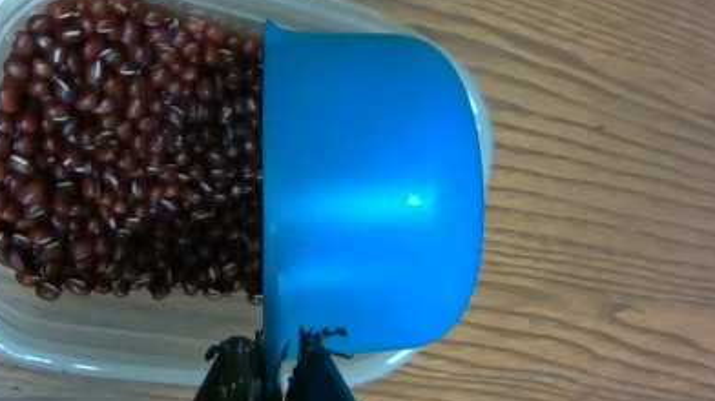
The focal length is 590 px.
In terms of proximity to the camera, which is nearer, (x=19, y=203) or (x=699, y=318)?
(x=19, y=203)

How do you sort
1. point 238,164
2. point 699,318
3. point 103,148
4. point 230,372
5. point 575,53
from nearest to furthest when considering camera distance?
point 230,372, point 103,148, point 238,164, point 575,53, point 699,318

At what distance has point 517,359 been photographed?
0.325m

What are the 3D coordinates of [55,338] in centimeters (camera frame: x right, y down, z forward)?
(-8.3, 3.8, 15.7)

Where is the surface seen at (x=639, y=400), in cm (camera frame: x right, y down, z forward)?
(16.1, 11.5, 37.1)

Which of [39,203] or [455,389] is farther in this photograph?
[455,389]

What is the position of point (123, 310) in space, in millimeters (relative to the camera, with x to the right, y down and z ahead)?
(-76, 36, 188)

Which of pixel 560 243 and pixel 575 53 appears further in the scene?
pixel 560 243

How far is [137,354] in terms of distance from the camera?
0.168 m

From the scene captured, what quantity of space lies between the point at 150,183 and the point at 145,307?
44 millimetres

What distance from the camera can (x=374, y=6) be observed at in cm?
24.2

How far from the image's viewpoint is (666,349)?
0.370 metres

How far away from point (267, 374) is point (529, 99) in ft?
0.780

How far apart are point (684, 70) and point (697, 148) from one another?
4.5cm

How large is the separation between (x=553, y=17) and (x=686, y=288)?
18.5 cm

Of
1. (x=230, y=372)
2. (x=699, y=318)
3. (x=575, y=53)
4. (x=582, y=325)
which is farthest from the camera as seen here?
(x=699, y=318)

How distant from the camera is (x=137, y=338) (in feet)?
0.554

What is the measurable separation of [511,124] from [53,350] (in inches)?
8.50

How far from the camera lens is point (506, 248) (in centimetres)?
30.3

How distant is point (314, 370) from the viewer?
0.261 ft

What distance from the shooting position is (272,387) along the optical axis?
3.10 inches

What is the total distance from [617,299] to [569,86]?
0.125 metres

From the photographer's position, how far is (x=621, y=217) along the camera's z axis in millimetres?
330
